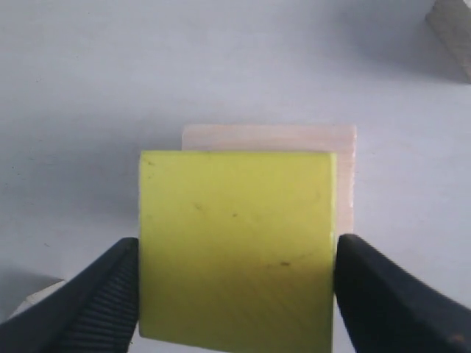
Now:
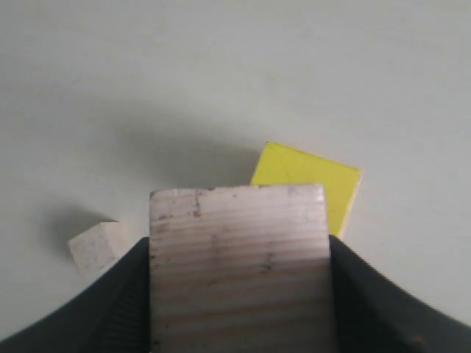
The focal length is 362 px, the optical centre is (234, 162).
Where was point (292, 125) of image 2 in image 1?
[246, 83]
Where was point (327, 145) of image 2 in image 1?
[303, 98]
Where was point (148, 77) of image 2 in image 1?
[41, 77]
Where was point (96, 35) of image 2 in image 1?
out of view
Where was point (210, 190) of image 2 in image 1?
moved
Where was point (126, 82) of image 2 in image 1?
[18, 93]
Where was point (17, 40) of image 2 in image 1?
out of view
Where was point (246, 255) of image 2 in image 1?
moved
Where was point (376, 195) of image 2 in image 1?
[395, 150]
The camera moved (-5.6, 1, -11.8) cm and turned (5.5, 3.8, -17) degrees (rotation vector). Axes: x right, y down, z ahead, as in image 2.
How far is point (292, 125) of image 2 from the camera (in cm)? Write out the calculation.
In image 1: (246, 83)
Lens distortion: small
Corrected for the turn = (246, 83) rotated by (-5.5, -3.8, 17) degrees = (239, 122)
Disparity in x = 239 - 292 = -53 px
Pixels from centre = 239 - 234 = 5 px
Depth = (focal length * move right - pixels from centre * move ahead) / disparity = (362 * (-5.6) - 5 * (-11.8)) / (-53) = (-2027.2 - (-59)) / (-53) = -1968.2 / (-53) = 37.1 cm
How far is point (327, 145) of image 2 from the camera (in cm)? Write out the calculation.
In image 1: (303, 98)
Lens distortion: small
Corrected for the turn = (303, 98) rotated by (-5.5, -3.8, 17) degrees = (288, 152)
Disparity in x = 288 - 327 = -39 px
Pixels from centre = 288 - 234 = 54 px
Depth = (focal length * move right - pixels from centre * move ahead) / disparity = (362 * (-5.6) - 54 * (-11.8)) / (-39) = (-2027.2 - (-637.2)) / (-39) = -1390 / (-39) = 35.6 cm
